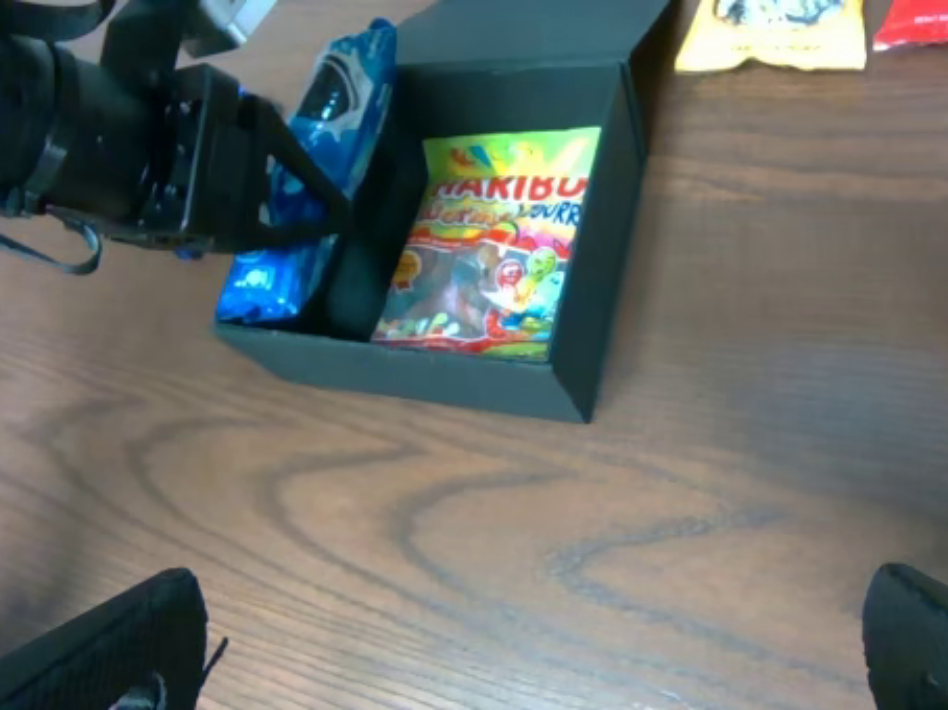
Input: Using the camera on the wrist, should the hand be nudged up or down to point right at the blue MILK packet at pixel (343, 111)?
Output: up
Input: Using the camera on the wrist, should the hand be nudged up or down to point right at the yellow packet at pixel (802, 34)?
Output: up
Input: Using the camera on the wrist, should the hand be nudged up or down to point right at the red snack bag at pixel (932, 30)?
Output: up
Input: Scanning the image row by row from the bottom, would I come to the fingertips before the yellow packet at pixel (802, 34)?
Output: yes
